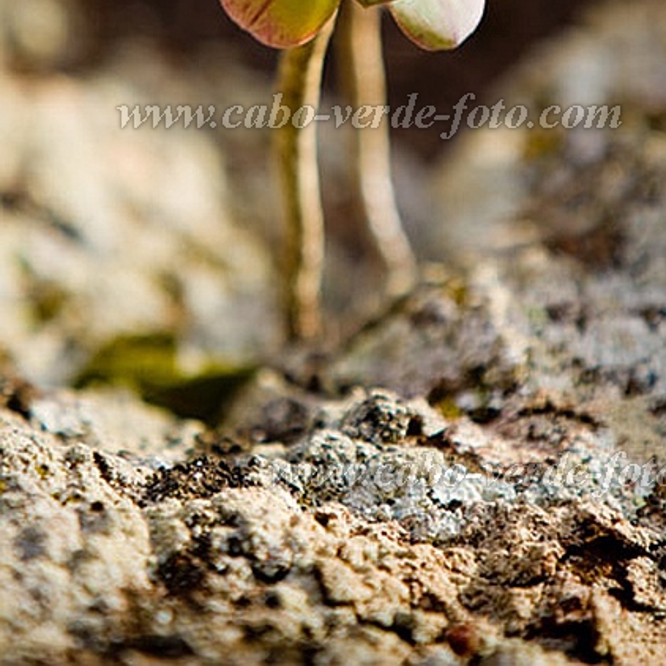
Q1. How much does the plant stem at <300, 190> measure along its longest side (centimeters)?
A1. Estimated 6.6 cm.

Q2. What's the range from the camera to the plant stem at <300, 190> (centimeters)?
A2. 36.3 cm, roughly.

